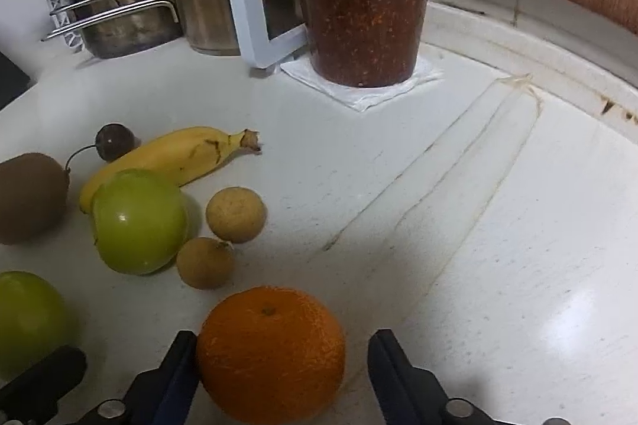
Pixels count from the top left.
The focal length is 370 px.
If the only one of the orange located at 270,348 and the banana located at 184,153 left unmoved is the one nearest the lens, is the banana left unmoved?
No.
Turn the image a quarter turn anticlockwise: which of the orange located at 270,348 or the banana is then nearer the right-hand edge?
The orange.
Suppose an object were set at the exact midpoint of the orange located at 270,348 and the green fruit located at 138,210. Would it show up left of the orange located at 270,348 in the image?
Yes.
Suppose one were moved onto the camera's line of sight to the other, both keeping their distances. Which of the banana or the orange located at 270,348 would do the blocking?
The orange.
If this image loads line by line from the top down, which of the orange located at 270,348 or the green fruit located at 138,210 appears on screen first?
The green fruit.
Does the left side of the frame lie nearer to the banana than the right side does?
Yes.
